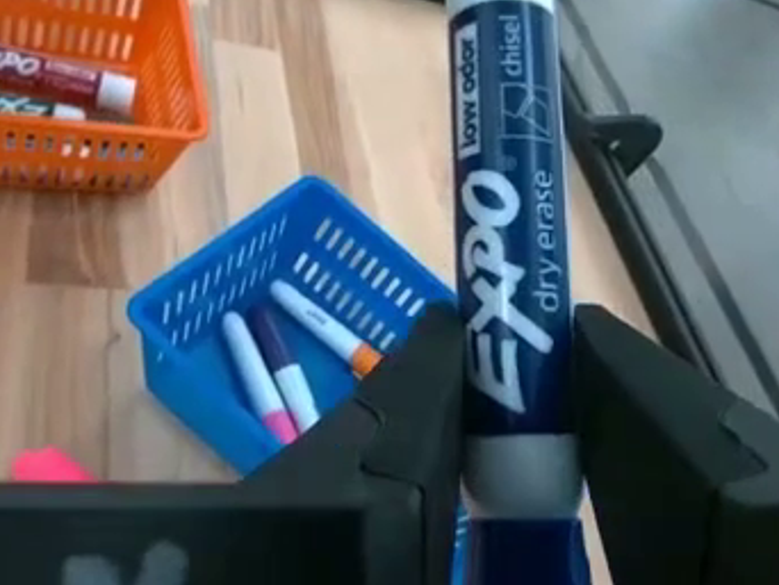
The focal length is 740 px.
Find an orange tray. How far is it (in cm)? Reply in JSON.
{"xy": [92, 12], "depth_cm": 36.9}
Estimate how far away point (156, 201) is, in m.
0.36
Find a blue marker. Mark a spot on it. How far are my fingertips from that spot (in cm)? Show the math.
Where the fingertips would meet: at (517, 328), depth ≈ 10.9 cm
Blue marker: at (513, 274), depth ≈ 9.7 cm
Ahead = object depth − fingertip depth = 9.7 − 10.9 = -1.2 cm
Right of the fingertips ≈ -0.2 cm
Down from the fingertips ≈ -0.9 cm
Total distance = √(ahead² + right² + down²) = √((-1.2)² + (-0.2)² + (-0.9)²) = 1.5 cm
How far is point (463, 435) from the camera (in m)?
0.09
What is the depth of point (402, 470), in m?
0.06
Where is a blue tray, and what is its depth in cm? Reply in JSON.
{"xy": [310, 242], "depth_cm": 34.6}
